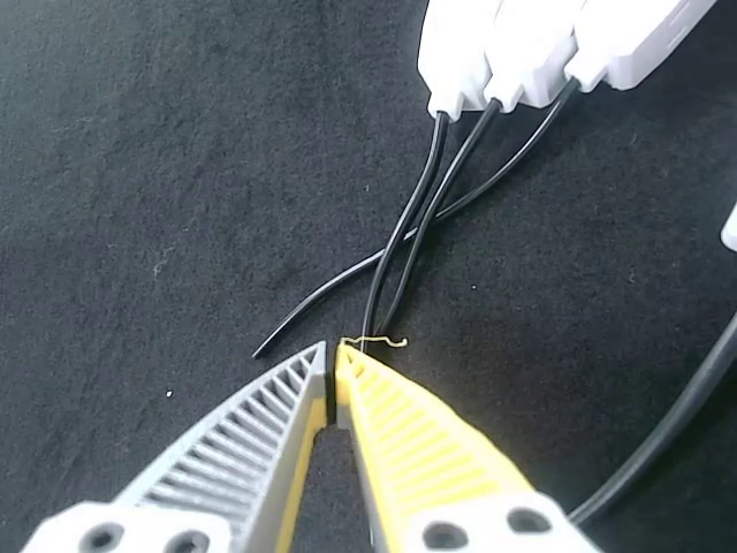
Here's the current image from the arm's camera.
What's the camera's distance to the spot at pixel (594, 437)? A rough figure will do. Answer in a sentence.
In this image, the depth of the spot at pixel (594, 437) is roughly 14 centimeters.
How far from the camera would you say the spot at pixel (605, 335) is? A rough figure will do. Answer in a sentence.
In camera coordinates, the spot at pixel (605, 335) has a depth of 14 centimeters.
The spot at pixel (173, 175) is how far from the camera? A rough figure will do. Answer in a sentence.
The camera's distance to the spot at pixel (173, 175) comes out to 22 centimeters.
10 centimeters — is the spot at pixel (143, 348) closer than that to the camera? Return a boolean.
False
Can you tell how far the spot at pixel (470, 103) is from the camera? A rough figure will do. Answer in a sentence.
In camera coordinates, the spot at pixel (470, 103) has a depth of 17 centimeters.
Find the distance between the spot at pixel (365, 166) and the camera. A rough figure will do. Answer in a sentence.
From the lens, the spot at pixel (365, 166) is about 19 centimeters away.
In this picture, how far from the camera is the spot at pixel (288, 334)? A rough figure will do. Answer in a sentence.
As far as I can tell, the spot at pixel (288, 334) is 18 centimeters from the camera.
How far is the spot at pixel (173, 175) located from the spot at pixel (288, 334)? A rough figure will do. Answer in a sentence.
A string stretched from the spot at pixel (173, 175) to the spot at pixel (288, 334) would measure 9 centimeters.
